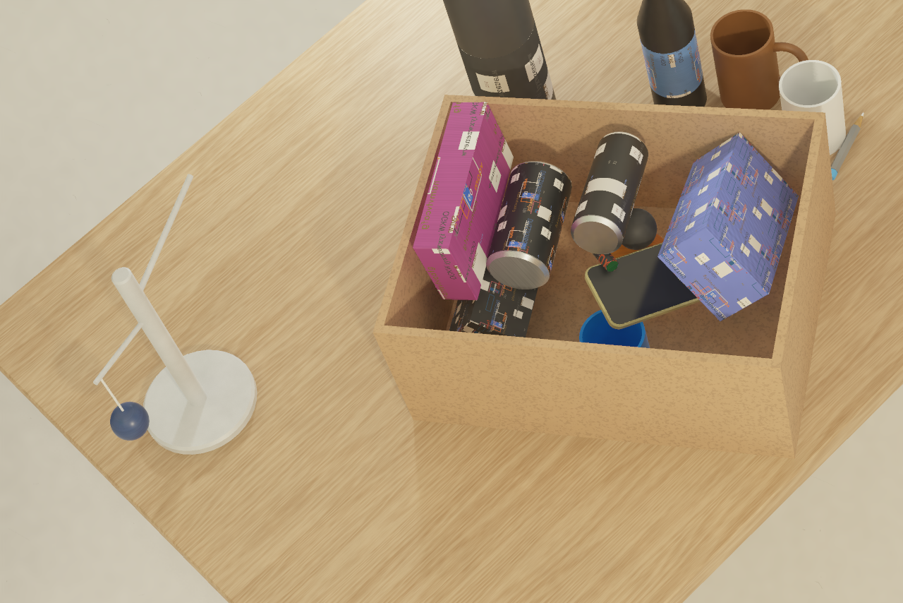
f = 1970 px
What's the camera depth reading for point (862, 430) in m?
2.86
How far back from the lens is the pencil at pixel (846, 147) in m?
2.13
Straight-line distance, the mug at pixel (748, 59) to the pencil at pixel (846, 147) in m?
0.14
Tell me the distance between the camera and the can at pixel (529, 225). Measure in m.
1.99
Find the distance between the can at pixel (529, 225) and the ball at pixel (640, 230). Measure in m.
0.11
